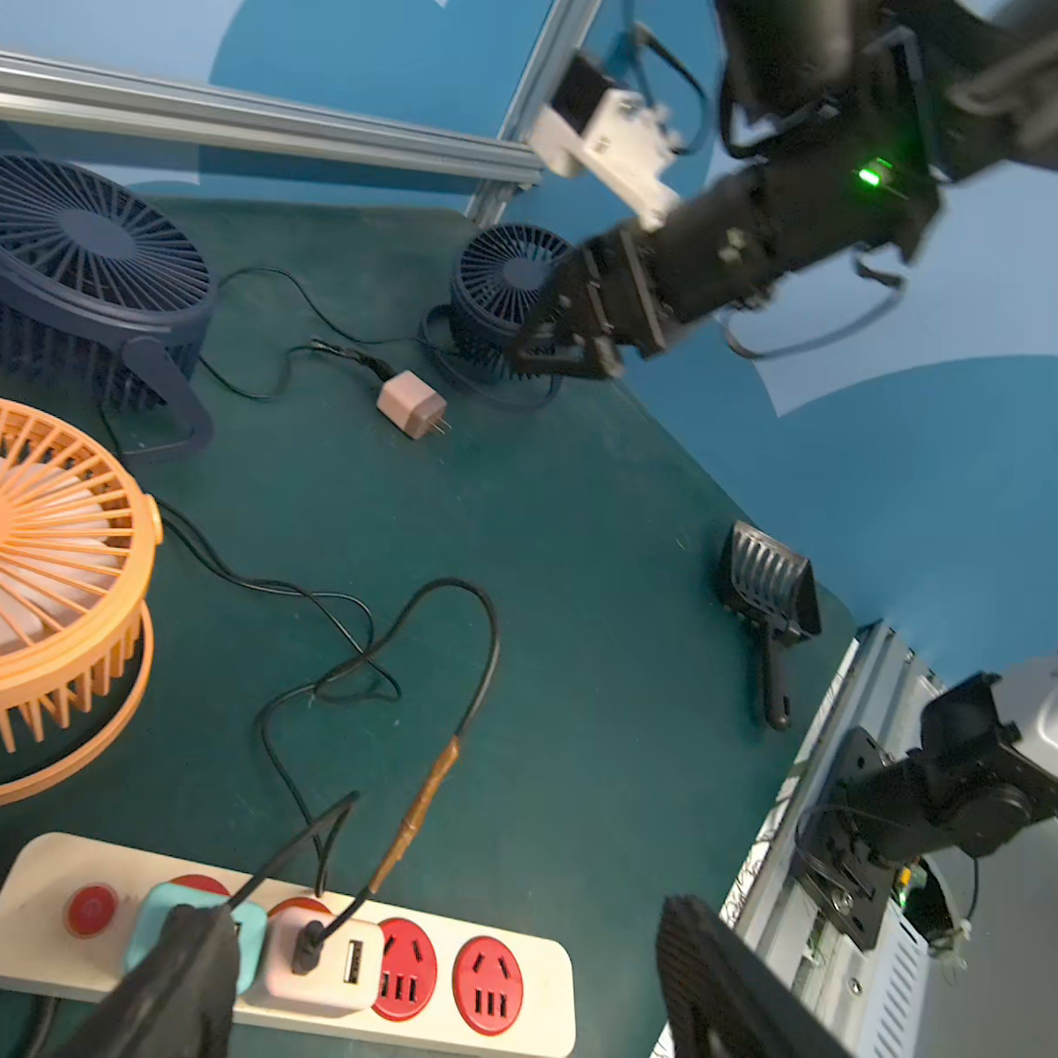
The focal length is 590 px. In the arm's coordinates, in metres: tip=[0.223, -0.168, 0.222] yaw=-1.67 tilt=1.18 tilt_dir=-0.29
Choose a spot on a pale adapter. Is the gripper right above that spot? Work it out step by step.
Pale adapter: at (339, 962)
Spot straight below the gripper: (263, 988)
Error right in the picture ≈ 0.026 m
Error up in the picture ≈ 0.009 m
Picture right, in the arm's axes = (cos(yaw), sin(yaw)) = (cos(-1.67), sin(-1.67)) = (-0.099, -0.995)
Picture up, in the arm's axes = (-sin(yaw), cos(yaw)) = (0.995, -0.099)
Move = error right · picture right + error up · picture up = 0.026 · (-0.099, -0.995) + 0.009 · (0.995, -0.099) = (0.006, -0.027) m
Target = tip + move = (0.223, -0.168) + (0.006, -0.027) = (0.229, -0.195) m
Length of the move = √(0.006² + (-0.027)²) = 0.028 m
Lined up (within 0.02 m)? 0.028 ≥ 0.02, so no
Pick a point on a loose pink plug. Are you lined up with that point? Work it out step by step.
Loose pink plug: at (413, 405)
Spot straight below the gripper: (263, 988)
Error right in the picture ≈ 0.054 m
Error up in the picture ≈ 0.364 m
Picture right, in the arm's axes = (cos(yaw), sin(yaw)) = (cos(-1.67), sin(-1.67)) = (-0.099, -0.995)
Picture up, in the arm's axes = (-sin(yaw), cos(yaw)) = (0.995, -0.099)
Move = error right · picture right + error up · picture up = 0.054 · (-0.099, -0.995) + 0.364 · (0.995, -0.099) = (0.357, -0.090) m
Target = tip + move = (0.223, -0.168) + (0.357, -0.090) = (0.580, -0.258) m
Length of the move = √(0.357² + (-0.090)²) = 0.368 m
Lined up (within 0.02 m)? 0.368 ≥ 0.02, so no
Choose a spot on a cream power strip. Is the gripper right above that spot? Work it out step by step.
Cream power strip: at (517, 985)
Spot straight below the gripper: (263, 988)
Error right in the picture ≈ 0.122 m
Error up in the picture ≈ 0.008 m
Picture right, in the arm's axes = (cos(yaw), sin(yaw)) = (cos(-1.67), sin(-1.67)) = (-0.099, -0.995)
Picture up, in the arm's axes = (-sin(yaw), cos(yaw)) = (0.995, -0.099)
Move = error right · picture right + error up · picture up = 0.122 · (-0.099, -0.995) + 0.008 · (0.995, -0.099) = (-0.004, -0.122) m
Target = tip + move = (0.223, -0.168) + (-0.004, -0.122) = (0.219, -0.290) m
Length of the move = √((-0.004)² + (-0.122)²) = 0.122 m
Lined up (within 0.02 m)? 0.122 ≥ 0.02, so no
